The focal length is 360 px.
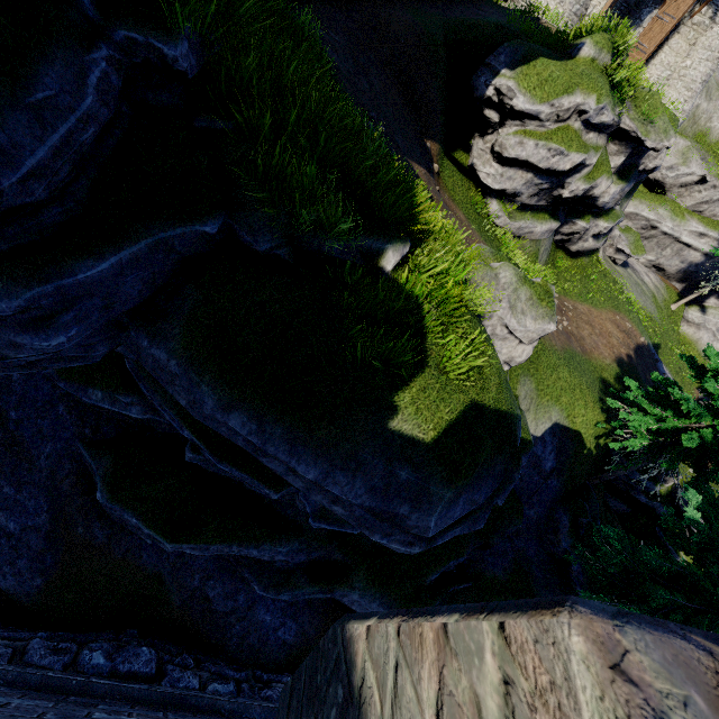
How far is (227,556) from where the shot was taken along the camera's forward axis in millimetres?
9367

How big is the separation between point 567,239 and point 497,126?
9881 millimetres

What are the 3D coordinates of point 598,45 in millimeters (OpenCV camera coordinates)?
(8866, -11662, 13352)

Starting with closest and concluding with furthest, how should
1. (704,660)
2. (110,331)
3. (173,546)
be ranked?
(704,660) → (110,331) → (173,546)

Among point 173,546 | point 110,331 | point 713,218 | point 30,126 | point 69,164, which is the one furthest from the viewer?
point 713,218

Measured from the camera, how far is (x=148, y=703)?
93.2 inches

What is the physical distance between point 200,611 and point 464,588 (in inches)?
322

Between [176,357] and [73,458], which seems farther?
[73,458]

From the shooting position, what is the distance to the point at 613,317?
21094mm

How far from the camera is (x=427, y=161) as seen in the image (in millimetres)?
12805

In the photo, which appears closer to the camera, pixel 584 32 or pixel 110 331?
pixel 110 331

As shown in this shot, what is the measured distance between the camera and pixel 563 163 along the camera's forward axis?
13828 millimetres

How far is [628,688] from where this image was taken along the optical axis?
0.53 meters

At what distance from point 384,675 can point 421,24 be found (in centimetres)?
1722

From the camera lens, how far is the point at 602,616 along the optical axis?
2.09ft

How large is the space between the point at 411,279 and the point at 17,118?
4891mm

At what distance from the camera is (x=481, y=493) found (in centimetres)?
549

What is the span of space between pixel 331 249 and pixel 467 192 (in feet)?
40.6

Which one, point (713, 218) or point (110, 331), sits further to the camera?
point (713, 218)

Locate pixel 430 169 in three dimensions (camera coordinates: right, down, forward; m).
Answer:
(2.49, -6.63, 12.52)

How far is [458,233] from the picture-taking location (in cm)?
711

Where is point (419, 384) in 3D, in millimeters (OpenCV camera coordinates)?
(891, 375, 5328)

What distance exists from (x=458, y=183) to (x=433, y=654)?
55.1 ft
